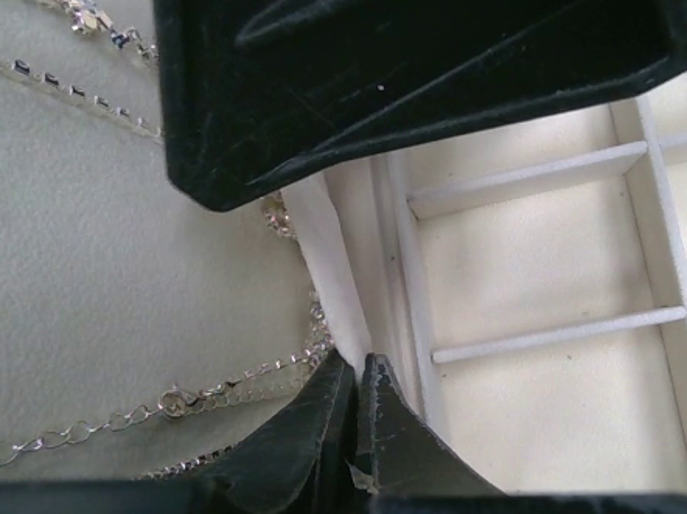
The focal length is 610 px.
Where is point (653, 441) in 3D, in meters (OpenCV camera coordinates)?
(0.109, 0.065, 0.202)

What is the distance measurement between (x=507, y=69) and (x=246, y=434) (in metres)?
0.09

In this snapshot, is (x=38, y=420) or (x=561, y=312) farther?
(x=561, y=312)

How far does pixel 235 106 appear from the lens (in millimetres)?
86

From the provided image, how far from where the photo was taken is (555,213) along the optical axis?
22.2 centimetres

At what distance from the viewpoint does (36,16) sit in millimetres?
110

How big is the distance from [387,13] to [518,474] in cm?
18.5

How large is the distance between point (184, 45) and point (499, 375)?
176mm

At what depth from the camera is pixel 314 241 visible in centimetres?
13.2

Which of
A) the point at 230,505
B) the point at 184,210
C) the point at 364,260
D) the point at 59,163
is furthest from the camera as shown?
the point at 364,260

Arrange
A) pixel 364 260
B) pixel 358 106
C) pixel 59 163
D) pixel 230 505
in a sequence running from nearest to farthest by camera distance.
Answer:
pixel 230 505
pixel 358 106
pixel 59 163
pixel 364 260

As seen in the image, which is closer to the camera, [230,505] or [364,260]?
[230,505]

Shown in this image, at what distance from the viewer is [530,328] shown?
0.22 metres

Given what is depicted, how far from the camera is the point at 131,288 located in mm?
116

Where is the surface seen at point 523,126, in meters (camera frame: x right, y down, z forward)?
(0.069, -0.050, 0.228)

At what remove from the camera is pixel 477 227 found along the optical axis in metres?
0.23

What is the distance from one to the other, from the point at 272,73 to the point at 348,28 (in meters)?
0.01

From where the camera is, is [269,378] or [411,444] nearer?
[411,444]

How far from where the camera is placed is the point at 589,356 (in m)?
0.21

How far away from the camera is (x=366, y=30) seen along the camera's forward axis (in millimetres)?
75

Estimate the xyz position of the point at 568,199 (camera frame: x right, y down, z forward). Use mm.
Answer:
(84, -22, 221)

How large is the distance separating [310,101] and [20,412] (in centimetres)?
6.2
